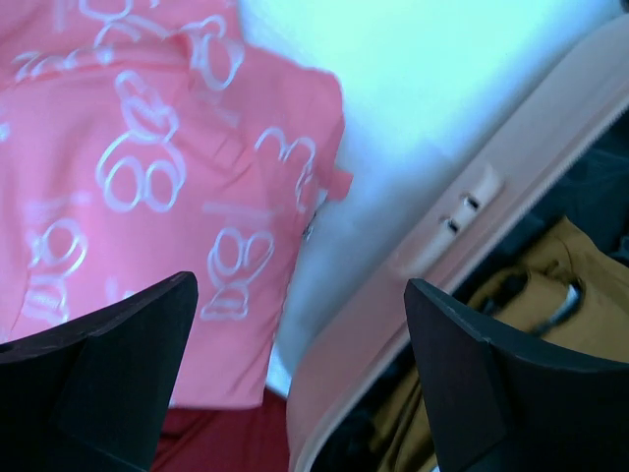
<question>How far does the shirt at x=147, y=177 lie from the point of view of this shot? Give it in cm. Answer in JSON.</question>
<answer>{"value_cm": 19.3}</answer>
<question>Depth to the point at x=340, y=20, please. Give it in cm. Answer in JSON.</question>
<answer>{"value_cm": 24.5}</answer>
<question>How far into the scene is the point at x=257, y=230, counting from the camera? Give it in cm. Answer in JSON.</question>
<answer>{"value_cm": 22.2}</answer>
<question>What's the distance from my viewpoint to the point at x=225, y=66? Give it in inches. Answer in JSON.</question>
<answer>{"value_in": 6.9}</answer>
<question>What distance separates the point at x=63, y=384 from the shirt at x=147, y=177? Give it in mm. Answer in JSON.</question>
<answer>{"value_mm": 139}</answer>
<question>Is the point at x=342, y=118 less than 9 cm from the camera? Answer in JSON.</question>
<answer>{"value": false}</answer>
